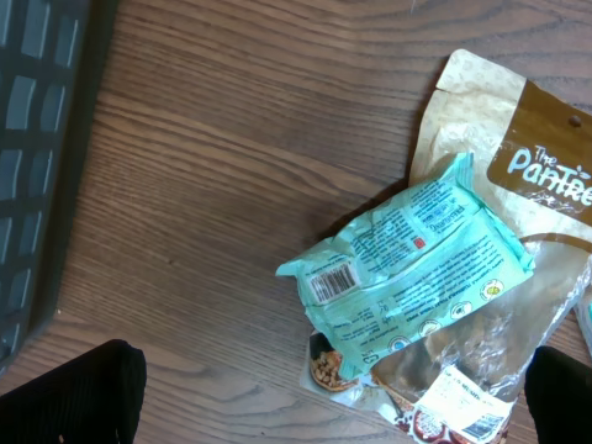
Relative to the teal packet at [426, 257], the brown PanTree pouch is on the right in the image.
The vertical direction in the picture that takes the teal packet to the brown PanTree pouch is up.
